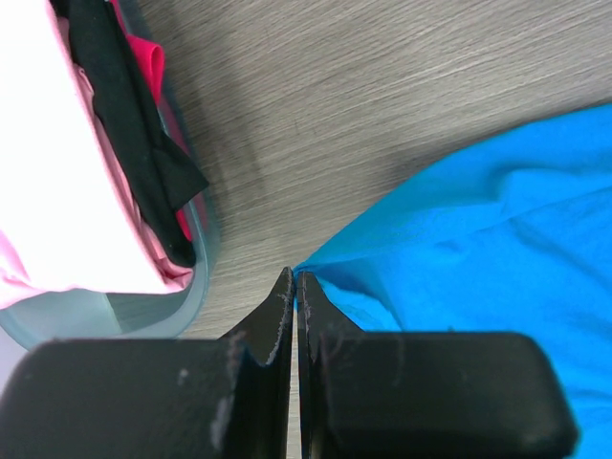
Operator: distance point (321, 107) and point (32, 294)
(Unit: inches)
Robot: 12.4
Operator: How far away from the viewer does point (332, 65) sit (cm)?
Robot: 27.6
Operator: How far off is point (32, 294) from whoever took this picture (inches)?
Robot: 13.6
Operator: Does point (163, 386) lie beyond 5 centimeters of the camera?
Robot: no
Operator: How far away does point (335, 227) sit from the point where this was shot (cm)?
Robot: 30.7
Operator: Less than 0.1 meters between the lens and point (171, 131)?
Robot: no
